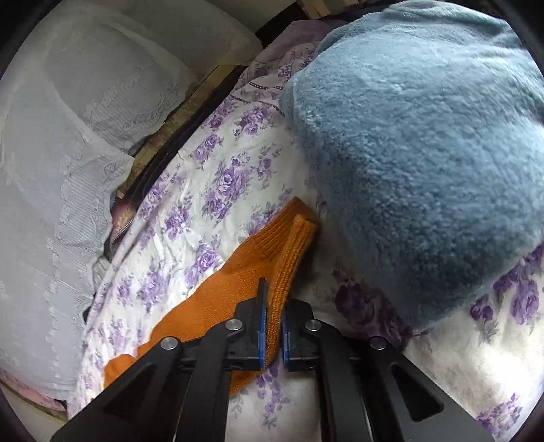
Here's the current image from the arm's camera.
| point 322,203 compared to point 150,108, nearer | point 322,203 |
| distance camera to point 122,141 (centimeters) | 33.0 |
| less depth (point 109,236 vs point 153,189) | point 153,189 |
| point 182,113 camera depth (centimeters) | 38.9 |
| estimated depth of point 337,253 (centimeters) | 9.5 |
| point 337,253 ↔ point 322,203 distance (centimeters) | 3.3 |
